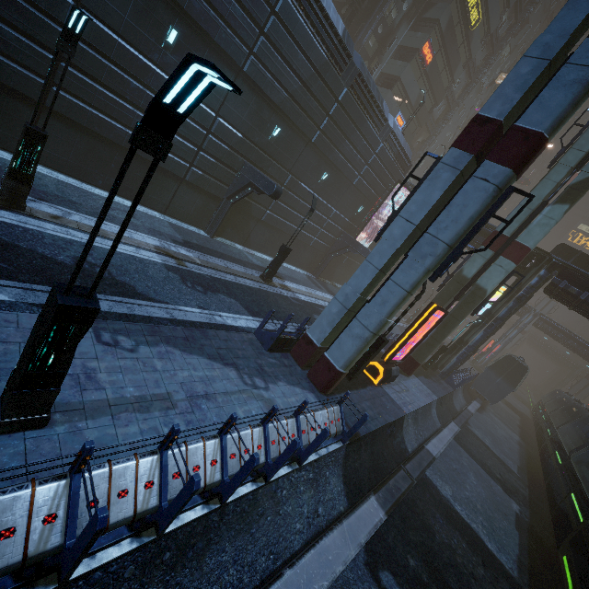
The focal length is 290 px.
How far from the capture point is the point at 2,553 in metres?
3.17

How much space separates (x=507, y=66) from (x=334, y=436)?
62824 millimetres

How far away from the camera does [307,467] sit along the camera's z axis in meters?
7.67

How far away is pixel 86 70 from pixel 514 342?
261 feet

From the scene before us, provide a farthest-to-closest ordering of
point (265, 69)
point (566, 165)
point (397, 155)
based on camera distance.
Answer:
point (397, 155) → point (566, 165) → point (265, 69)

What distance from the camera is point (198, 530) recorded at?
16.7ft

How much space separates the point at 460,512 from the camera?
12016 mm

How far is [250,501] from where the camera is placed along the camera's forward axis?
607 cm

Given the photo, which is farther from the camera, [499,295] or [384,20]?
[384,20]

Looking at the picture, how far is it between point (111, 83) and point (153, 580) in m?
15.7

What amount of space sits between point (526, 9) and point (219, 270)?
54323mm

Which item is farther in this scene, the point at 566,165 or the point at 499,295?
the point at 499,295

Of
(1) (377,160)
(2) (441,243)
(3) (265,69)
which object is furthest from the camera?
(1) (377,160)

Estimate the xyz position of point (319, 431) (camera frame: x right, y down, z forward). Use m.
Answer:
(0.70, 3.80, 8.18)

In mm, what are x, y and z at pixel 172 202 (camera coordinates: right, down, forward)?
(-6832, -5130, 16500)

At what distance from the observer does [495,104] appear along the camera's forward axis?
8.73 metres

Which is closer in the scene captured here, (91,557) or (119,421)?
(91,557)

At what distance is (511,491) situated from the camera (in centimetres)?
1688

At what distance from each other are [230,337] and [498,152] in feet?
32.7

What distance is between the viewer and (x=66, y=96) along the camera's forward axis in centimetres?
1140

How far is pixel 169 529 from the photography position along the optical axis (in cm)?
457

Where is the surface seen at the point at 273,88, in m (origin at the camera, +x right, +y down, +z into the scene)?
(-1.10, -10.90, 15.60)

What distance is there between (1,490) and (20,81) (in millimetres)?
13785
